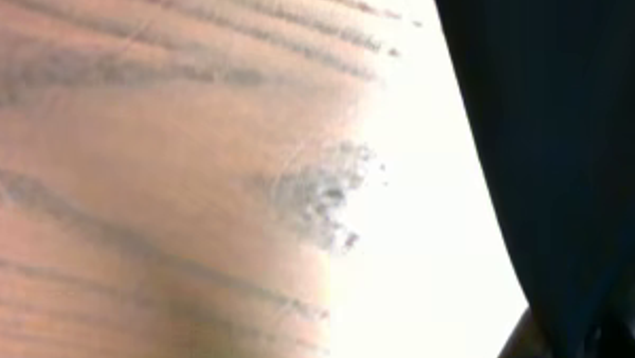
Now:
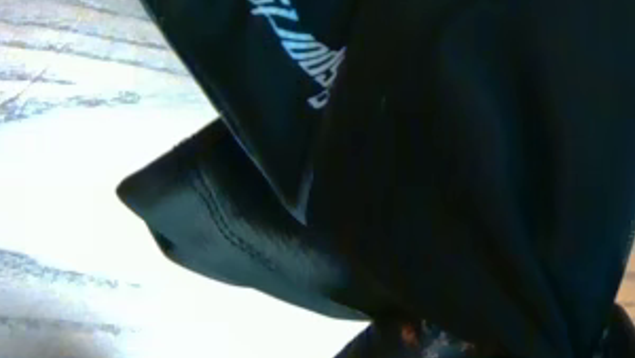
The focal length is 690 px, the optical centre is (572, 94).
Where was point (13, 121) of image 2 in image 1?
[113, 84]
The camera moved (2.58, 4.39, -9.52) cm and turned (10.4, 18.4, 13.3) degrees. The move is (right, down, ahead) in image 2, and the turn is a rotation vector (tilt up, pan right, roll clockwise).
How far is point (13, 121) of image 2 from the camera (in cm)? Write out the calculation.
Same point in image 1: (113, 84)
Lens distortion: too large to triangulate
Depth by eye ≈ 20.8 cm
